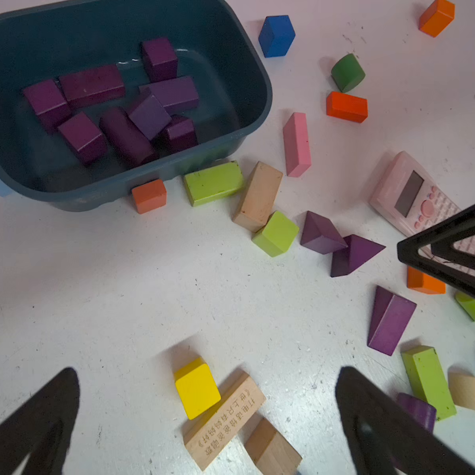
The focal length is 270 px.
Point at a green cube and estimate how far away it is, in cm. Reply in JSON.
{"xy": [275, 236], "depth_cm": 25.4}
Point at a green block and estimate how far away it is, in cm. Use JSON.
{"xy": [428, 383], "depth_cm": 26.3}
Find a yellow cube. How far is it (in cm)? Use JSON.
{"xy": [194, 380], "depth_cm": 21.2}
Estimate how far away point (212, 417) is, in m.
0.222
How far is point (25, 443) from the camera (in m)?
0.068
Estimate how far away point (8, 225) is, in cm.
24.1
